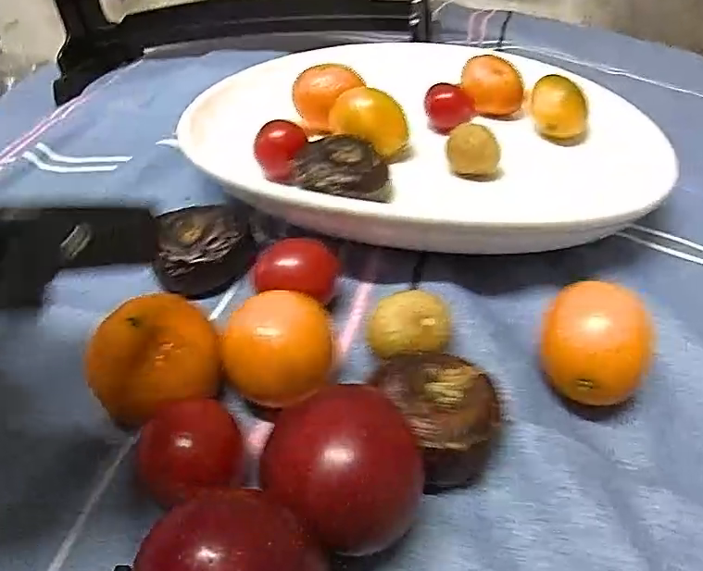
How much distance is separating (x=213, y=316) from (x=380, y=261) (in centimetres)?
6.9

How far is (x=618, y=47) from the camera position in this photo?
54.2 centimetres

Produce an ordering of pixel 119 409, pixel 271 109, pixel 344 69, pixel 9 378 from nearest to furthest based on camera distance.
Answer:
pixel 119 409 < pixel 9 378 < pixel 344 69 < pixel 271 109

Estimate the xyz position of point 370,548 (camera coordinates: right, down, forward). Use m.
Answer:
(0.006, 0.056, 0.115)

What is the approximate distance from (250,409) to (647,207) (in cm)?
17.5

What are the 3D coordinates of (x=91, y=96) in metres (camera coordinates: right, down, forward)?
(-0.227, -0.190, 0.476)

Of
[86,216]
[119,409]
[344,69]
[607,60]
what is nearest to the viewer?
[86,216]

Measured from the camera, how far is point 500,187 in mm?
276

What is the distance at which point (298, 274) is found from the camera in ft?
0.656

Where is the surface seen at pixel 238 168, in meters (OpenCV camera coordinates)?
(-0.056, -0.062, 0.291)

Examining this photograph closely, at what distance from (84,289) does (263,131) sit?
0.363 ft

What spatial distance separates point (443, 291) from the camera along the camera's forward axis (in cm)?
21.1

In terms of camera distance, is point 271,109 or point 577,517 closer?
point 577,517

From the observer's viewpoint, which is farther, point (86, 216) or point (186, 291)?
point (186, 291)

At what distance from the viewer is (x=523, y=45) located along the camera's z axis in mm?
517

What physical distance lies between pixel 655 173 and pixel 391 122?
0.131 meters

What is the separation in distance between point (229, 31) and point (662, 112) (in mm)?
382

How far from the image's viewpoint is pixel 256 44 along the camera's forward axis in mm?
538

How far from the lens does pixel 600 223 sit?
20.1 cm

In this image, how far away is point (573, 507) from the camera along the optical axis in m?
0.142

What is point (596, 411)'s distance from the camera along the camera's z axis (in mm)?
170

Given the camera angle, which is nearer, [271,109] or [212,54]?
[271,109]

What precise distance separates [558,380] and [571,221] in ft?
0.200
